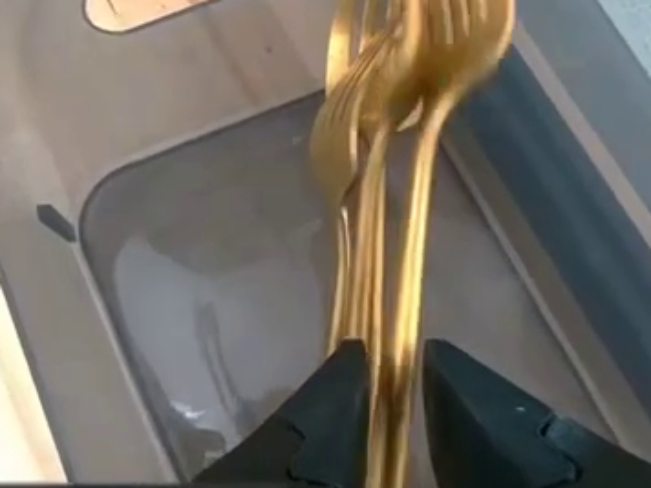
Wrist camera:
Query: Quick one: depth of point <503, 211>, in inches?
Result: 7.7 inches
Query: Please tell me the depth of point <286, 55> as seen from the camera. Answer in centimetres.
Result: 21.4 centimetres
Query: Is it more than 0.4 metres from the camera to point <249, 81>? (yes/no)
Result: no
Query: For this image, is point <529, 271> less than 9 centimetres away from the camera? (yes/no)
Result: no
